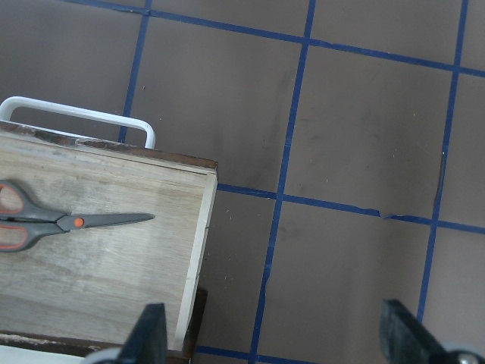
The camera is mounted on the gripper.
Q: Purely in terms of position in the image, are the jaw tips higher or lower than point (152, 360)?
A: The jaw tips are higher in the image.
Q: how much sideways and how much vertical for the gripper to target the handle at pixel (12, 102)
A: Move the gripper 26.0 cm left and 12.0 cm up.
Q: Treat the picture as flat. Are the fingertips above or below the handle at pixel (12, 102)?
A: In the picture, the fingertips are below the handle at pixel (12, 102).
